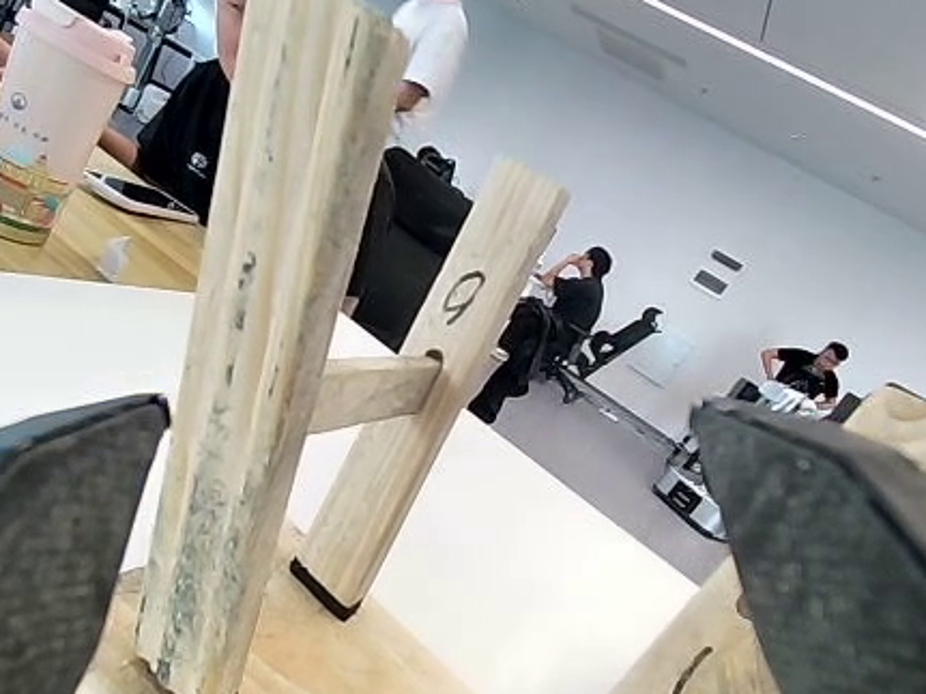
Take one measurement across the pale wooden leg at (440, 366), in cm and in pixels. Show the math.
Real size ≈ 20.8 cm
Endpoints: (322, 602), (537, 176)
Size in the image = √((537 − 322)² + (602 − 176)²) = 477 px
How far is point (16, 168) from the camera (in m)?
0.503
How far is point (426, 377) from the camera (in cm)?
26.1
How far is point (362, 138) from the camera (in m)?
0.140
